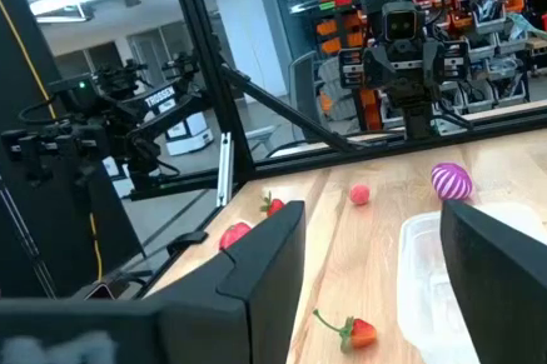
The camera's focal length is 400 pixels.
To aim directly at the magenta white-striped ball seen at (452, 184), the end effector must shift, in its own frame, down.
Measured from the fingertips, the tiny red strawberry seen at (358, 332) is 25.6 centimetres away.
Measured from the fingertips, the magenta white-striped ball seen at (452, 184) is 42.9 centimetres away.
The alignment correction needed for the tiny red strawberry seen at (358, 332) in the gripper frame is 1.0 centimetres to the right and 20.0 centimetres down.
